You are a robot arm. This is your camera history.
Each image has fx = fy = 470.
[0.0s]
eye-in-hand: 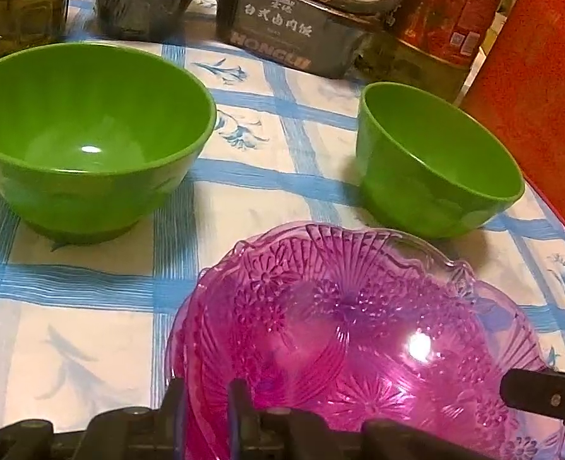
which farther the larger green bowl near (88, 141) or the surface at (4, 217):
larger green bowl near (88, 141)
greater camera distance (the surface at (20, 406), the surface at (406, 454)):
surface at (20, 406)
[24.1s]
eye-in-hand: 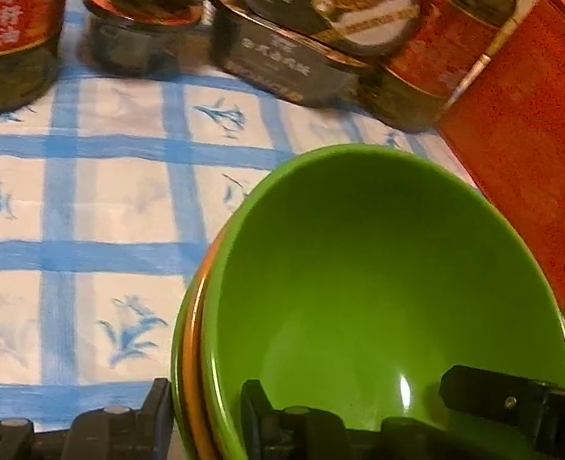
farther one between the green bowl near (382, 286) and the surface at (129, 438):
green bowl near (382, 286)
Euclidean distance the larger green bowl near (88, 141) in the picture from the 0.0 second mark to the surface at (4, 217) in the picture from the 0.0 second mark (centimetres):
8.3
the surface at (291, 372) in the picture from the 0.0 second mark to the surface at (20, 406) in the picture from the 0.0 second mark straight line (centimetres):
13.3
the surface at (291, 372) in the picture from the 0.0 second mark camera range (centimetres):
22.6
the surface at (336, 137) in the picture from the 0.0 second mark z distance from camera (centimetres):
43.9
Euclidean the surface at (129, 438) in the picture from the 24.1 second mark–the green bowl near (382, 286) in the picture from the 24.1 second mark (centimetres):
13.3
